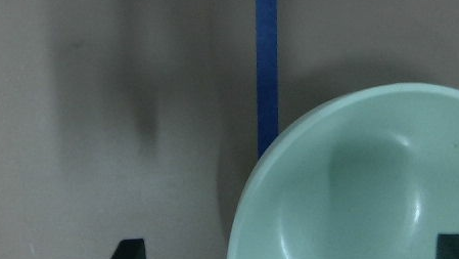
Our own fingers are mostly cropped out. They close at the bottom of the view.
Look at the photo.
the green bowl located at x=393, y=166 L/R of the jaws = right
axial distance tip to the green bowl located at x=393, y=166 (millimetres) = 60
